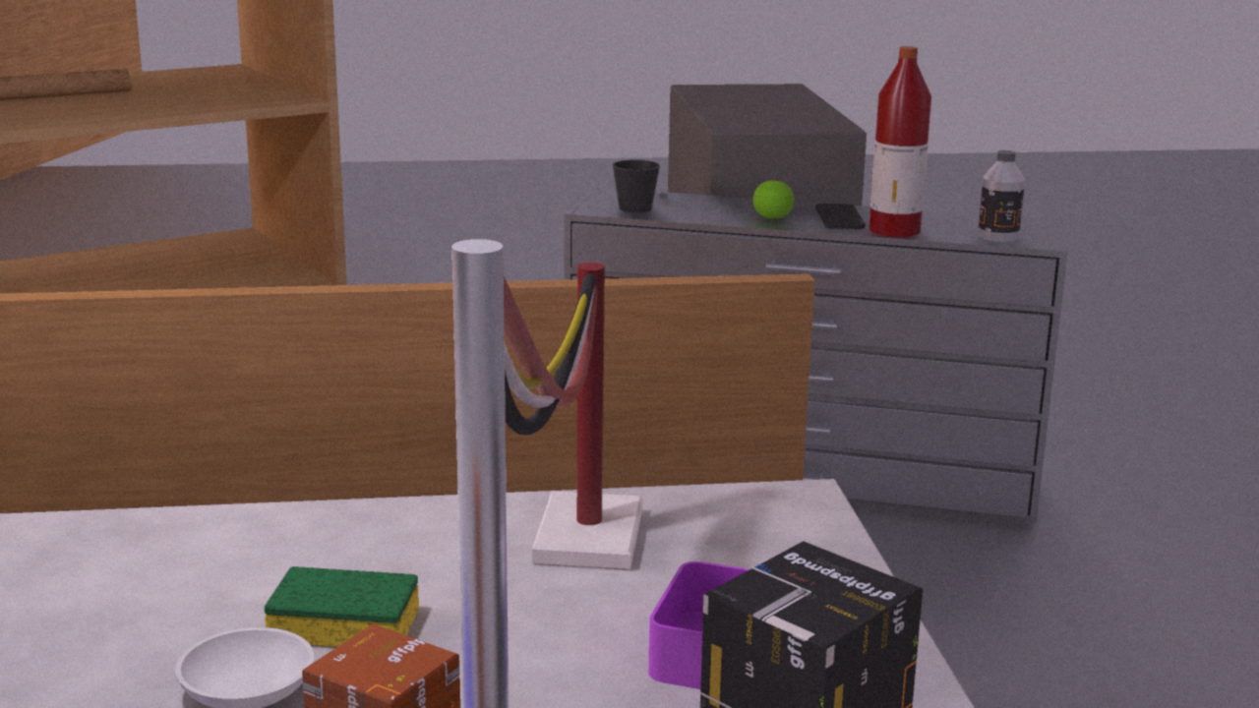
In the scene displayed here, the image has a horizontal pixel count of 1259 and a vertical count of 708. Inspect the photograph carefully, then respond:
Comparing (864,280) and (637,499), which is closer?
(637,499)

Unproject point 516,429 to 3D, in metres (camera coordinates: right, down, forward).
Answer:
(-0.056, 0.037, 0.772)

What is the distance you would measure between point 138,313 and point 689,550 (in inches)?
19.76

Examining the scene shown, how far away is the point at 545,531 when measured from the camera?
112.3 cm

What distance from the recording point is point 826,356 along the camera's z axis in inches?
106.05

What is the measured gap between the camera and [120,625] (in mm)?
1017

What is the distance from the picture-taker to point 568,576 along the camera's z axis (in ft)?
3.577

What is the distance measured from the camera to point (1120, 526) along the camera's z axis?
271.3 cm

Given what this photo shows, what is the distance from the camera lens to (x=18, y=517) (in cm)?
116.4

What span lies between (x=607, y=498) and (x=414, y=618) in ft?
0.675

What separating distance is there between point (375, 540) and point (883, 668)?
0.559 meters

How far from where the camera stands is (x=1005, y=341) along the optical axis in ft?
8.577

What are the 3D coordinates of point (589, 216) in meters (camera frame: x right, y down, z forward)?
(-0.070, -0.241, 2.719)

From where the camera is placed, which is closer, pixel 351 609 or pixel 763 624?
pixel 763 624

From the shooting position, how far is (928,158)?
5438 mm

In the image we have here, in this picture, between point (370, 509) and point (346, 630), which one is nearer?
point (346, 630)

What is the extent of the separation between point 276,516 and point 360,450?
0.577 ft
